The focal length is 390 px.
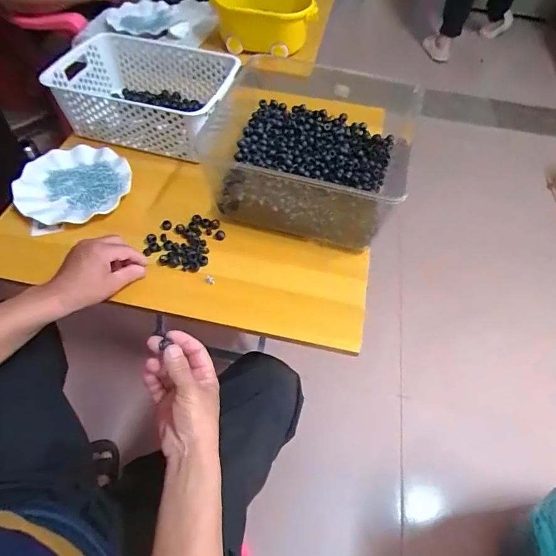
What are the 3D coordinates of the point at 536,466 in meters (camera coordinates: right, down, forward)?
(0.714, 0.521, 1.089)

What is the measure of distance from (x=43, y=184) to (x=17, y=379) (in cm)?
32.1

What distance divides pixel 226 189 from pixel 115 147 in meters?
0.25

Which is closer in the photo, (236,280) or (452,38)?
(236,280)

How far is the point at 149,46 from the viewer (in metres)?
0.74

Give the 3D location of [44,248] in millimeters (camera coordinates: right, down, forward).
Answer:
(-375, -47, 634)

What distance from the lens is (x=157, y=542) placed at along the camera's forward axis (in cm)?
36.8

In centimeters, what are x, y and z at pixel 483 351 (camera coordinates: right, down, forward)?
(64.2, 23.0, 123.2)

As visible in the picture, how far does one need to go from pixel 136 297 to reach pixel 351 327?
0.31 m

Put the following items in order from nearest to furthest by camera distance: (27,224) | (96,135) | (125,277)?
(125,277), (27,224), (96,135)

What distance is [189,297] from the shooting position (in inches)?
22.59

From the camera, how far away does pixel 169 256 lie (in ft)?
1.97

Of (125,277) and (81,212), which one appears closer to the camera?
(125,277)

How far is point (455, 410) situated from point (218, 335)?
80.7cm

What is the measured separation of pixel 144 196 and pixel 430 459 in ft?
3.70

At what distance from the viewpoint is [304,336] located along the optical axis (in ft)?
1.77

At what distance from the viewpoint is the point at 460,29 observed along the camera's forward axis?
202.8 centimetres

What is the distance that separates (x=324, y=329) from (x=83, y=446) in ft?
1.24

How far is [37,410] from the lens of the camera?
1.901 feet

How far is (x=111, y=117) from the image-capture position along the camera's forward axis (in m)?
0.68

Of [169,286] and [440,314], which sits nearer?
[169,286]

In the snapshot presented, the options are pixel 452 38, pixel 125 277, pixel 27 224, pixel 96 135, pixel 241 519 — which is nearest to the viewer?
pixel 241 519

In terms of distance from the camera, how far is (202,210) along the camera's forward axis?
70.0cm
